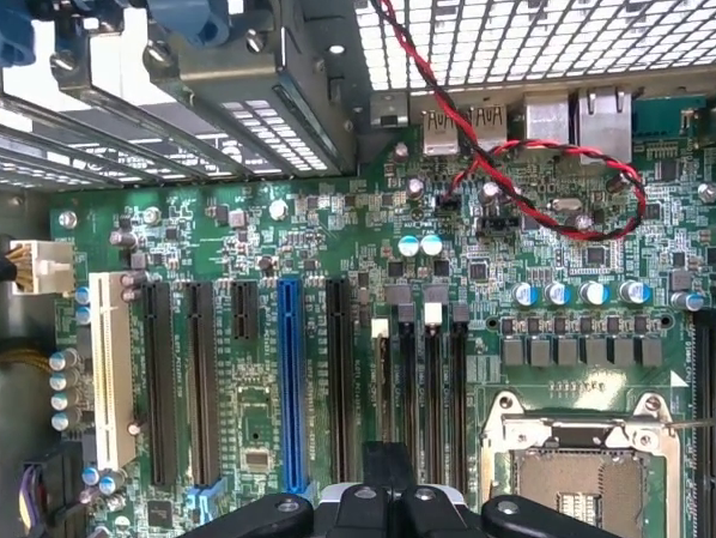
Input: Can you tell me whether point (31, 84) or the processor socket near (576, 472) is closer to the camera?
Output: Point (31, 84).
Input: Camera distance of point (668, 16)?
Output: 11.7 cm.
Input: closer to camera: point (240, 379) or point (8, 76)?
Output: Point (8, 76).
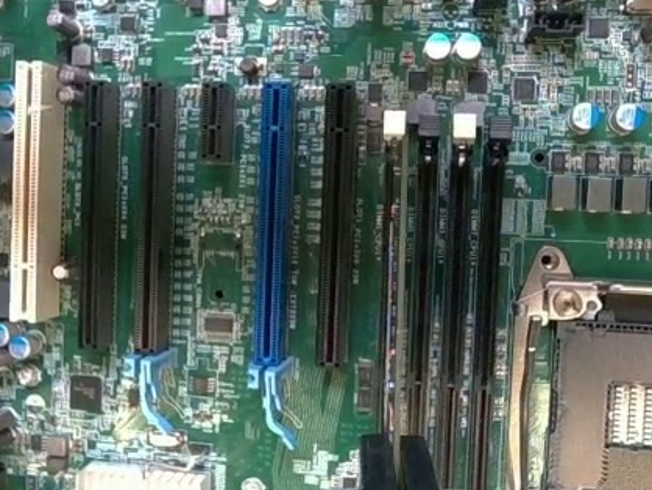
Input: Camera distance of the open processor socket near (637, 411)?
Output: 19.0 cm.
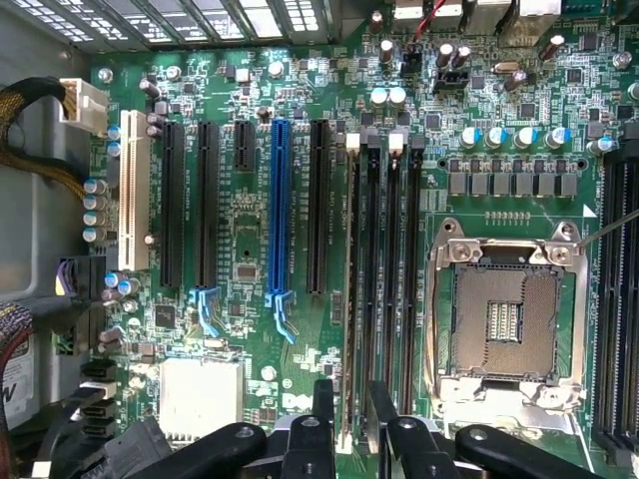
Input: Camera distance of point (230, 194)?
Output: 21.8 cm.
